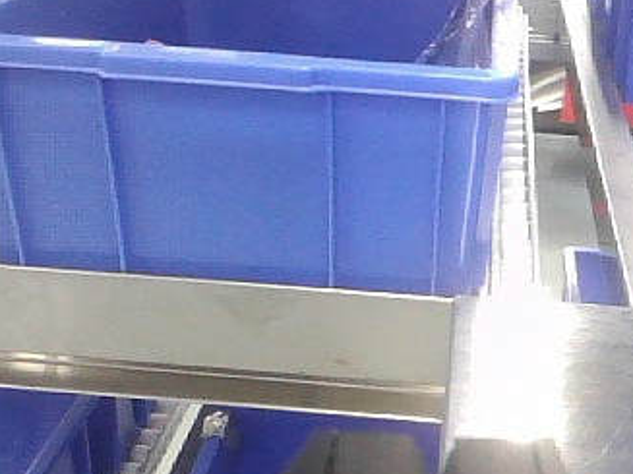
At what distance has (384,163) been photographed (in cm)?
56.1

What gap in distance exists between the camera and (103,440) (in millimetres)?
1230

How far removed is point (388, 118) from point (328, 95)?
0.120 ft

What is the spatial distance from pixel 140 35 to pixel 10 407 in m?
0.524

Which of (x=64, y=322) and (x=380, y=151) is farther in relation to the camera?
(x=64, y=322)

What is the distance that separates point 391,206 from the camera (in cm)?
57.4

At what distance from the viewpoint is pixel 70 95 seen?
57.4 centimetres

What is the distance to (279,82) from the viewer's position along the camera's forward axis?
52.3cm

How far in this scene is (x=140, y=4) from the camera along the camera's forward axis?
2.879 feet

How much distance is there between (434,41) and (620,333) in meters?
0.439

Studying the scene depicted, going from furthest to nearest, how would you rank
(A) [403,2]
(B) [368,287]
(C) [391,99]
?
(A) [403,2], (B) [368,287], (C) [391,99]

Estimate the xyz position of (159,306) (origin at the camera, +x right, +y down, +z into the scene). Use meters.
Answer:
(-0.099, 0.045, 0.629)

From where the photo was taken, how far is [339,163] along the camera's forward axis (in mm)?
563

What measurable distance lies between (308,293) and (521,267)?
0.456 ft

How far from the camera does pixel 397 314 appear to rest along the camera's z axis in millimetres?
623

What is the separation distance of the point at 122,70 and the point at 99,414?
29.31 inches

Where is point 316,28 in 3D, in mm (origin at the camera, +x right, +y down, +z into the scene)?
(1, -205, 964)

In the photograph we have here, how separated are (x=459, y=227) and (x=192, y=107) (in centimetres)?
16.9

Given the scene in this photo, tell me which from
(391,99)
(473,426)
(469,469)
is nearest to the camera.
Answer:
(469,469)

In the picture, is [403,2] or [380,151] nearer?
[380,151]

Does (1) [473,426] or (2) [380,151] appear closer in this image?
(1) [473,426]

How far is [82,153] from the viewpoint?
0.592 metres

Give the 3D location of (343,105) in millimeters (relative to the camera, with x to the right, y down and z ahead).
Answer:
(16, -73, 542)
